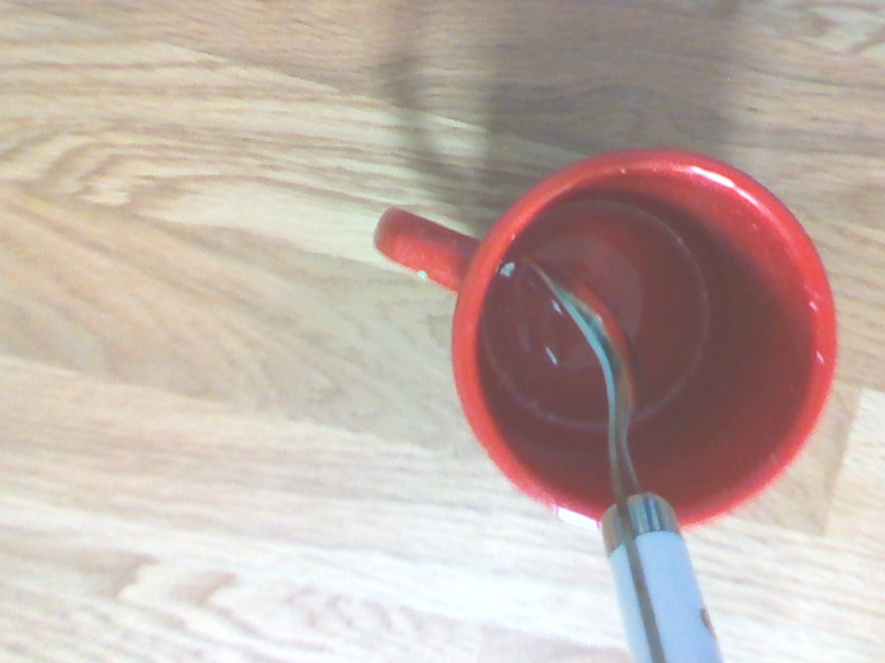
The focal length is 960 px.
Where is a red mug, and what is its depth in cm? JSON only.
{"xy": [707, 272], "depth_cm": 27.2}
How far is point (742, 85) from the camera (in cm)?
29.0
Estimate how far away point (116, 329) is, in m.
0.28
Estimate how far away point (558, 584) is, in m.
0.30
